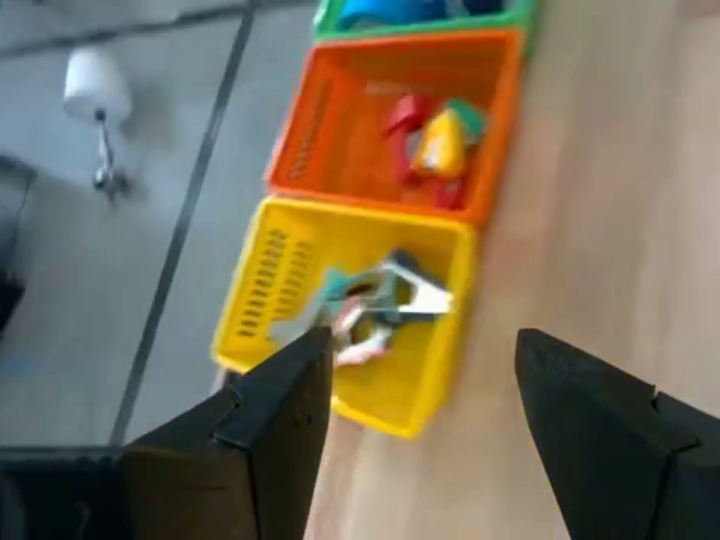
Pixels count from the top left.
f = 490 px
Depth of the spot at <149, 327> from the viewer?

175 cm

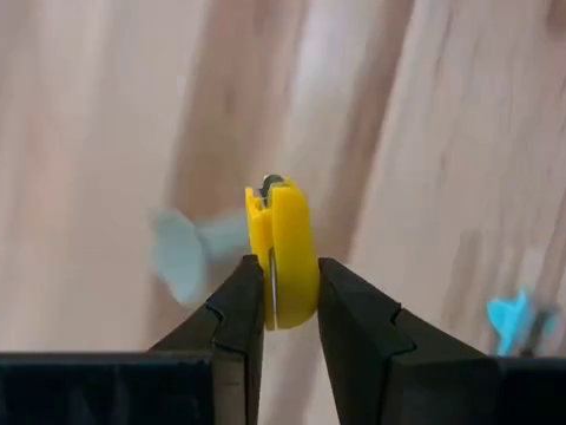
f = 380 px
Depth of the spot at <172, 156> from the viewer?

17 cm

